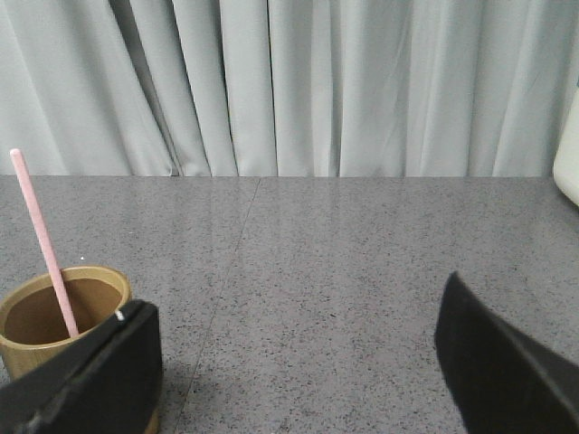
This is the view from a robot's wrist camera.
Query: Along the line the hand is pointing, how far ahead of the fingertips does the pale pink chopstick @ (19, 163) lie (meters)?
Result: 0.192
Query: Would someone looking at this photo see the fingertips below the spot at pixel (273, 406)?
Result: no
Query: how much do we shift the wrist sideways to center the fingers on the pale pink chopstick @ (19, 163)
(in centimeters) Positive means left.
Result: 18.3
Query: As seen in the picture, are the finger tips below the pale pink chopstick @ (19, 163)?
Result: yes
